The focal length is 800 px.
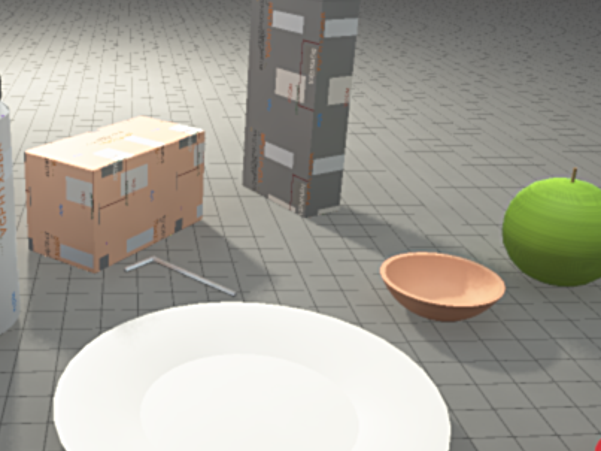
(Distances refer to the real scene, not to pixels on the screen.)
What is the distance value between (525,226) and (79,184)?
0.295 metres

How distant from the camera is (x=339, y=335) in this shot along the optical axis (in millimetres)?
458

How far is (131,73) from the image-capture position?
113.6cm

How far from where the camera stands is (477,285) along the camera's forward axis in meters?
0.536

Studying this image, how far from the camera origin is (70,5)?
5.918 ft

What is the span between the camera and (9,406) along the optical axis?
387mm

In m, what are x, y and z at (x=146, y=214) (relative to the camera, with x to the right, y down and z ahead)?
(-0.111, -0.008, 0.566)

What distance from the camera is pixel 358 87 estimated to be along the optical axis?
3.745 feet

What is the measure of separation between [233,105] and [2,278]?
60.3cm

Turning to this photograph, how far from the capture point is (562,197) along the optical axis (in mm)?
542

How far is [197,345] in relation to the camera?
443 millimetres

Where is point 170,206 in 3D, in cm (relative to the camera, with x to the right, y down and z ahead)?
(-9.7, -1.4, 59.1)

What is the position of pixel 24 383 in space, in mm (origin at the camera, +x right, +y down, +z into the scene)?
(-144, 82, 407)

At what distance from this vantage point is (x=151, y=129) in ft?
1.969
